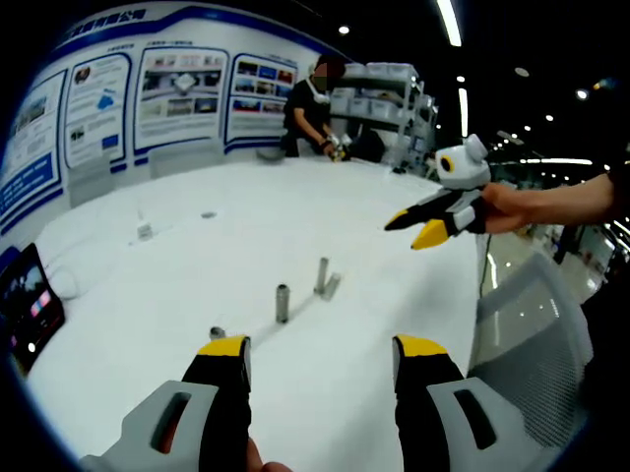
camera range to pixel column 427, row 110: 2.56 meters.
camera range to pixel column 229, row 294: 0.27 meters.
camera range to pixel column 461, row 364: 0.20 meters.
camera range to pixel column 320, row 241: 0.43 meters.
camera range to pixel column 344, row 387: 0.18 meters.
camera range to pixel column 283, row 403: 0.15 meters.
